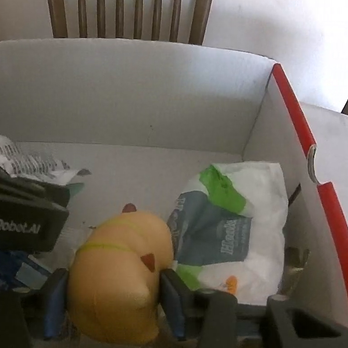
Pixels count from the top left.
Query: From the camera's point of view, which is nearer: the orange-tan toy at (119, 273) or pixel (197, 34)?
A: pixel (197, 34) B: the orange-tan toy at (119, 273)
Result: B
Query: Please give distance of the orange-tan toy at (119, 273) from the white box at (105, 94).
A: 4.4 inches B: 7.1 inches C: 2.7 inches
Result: B
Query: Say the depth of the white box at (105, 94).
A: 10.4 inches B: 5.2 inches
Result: A
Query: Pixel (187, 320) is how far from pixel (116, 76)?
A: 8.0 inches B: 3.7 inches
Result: A
